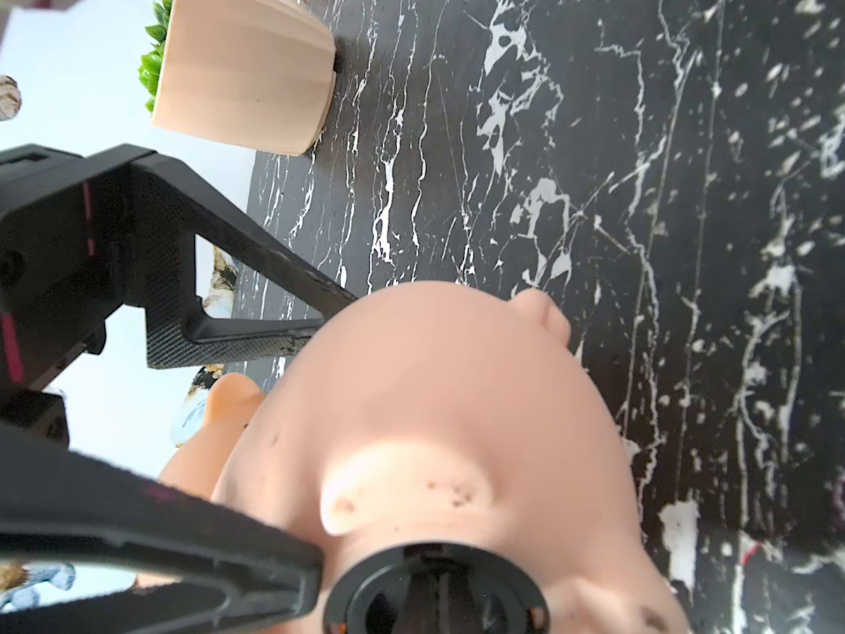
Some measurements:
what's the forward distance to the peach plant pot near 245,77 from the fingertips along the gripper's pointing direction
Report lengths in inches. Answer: 12.6 inches
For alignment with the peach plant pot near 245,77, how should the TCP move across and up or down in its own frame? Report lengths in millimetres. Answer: 148 millimetres to the left, then 81 millimetres up
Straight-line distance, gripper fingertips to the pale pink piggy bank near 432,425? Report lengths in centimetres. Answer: 3.9 centimetres
